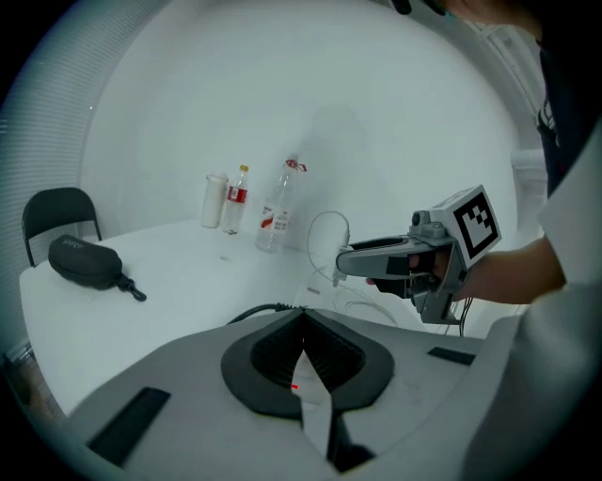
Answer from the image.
The surface at x=331, y=250: less than 30 centimetres from camera? (yes/no)
Answer:
No
The surface at x=422, y=219: less than 30 centimetres from camera? (yes/no)
Answer:
Yes
The surface at x=198, y=207: less than 100 centimetres from camera? (yes/no)
Answer:
Yes
